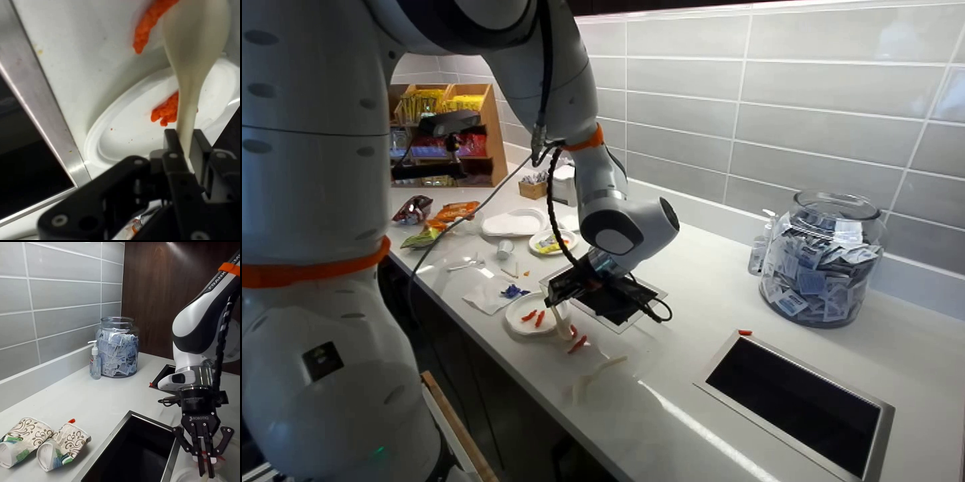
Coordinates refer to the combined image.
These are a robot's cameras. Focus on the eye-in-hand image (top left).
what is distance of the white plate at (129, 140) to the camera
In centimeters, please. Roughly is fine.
24 cm
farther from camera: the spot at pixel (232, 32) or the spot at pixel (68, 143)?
the spot at pixel (68, 143)
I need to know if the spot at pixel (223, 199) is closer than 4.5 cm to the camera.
no
